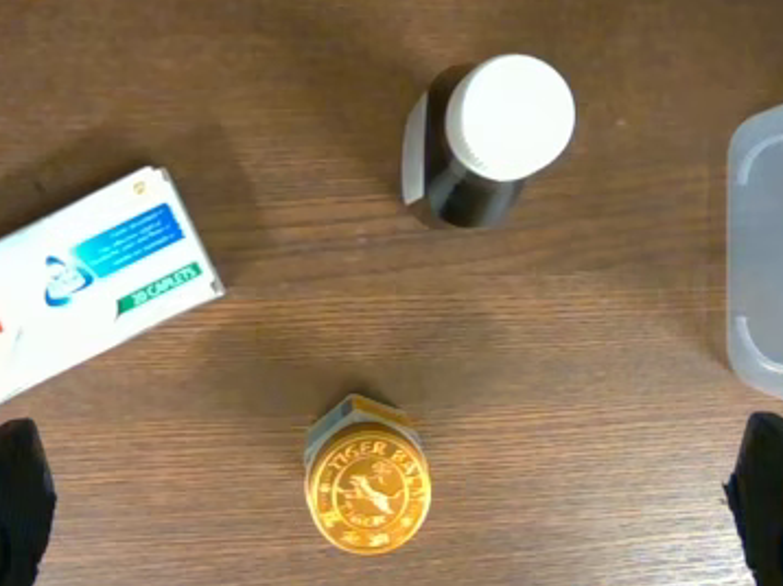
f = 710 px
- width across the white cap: 3.2 cm
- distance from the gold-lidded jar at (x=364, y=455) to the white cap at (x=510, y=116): 11.9 cm
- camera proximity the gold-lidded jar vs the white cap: the white cap
